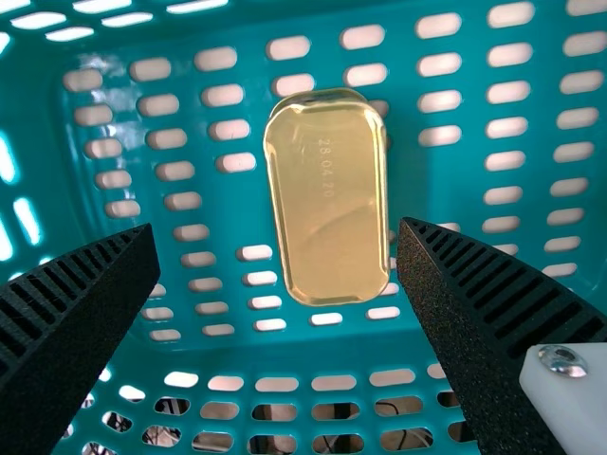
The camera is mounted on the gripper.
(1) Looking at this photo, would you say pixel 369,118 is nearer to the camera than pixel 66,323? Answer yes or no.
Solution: No.
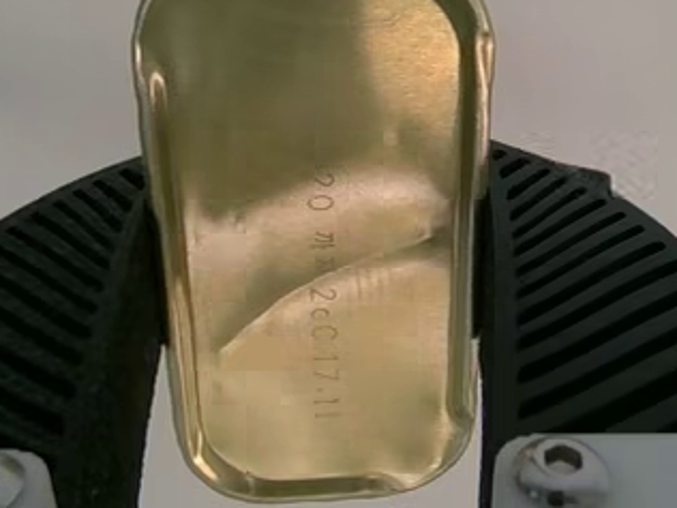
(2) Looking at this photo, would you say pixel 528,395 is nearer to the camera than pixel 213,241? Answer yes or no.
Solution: Yes.
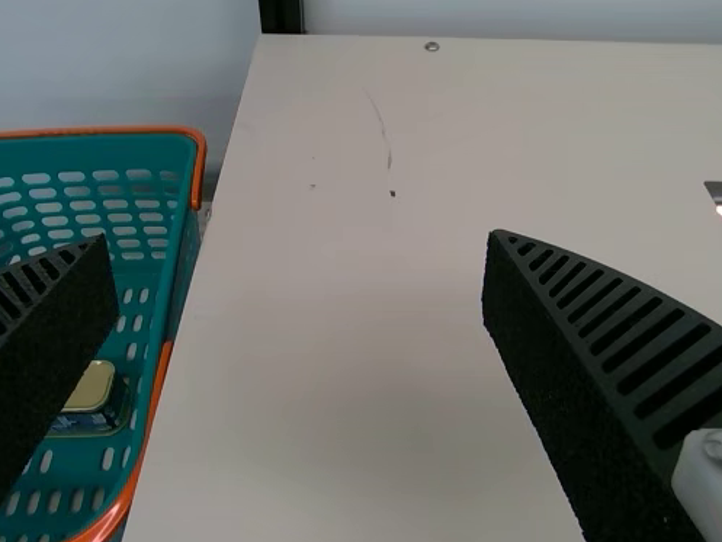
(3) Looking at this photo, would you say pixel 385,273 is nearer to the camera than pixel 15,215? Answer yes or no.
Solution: Yes.
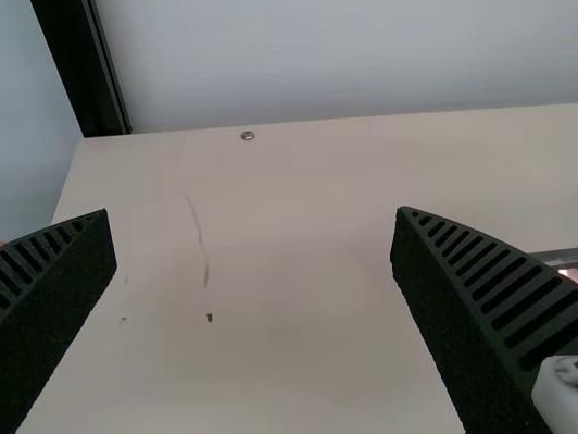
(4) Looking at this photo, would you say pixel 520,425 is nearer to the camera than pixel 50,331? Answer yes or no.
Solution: Yes.
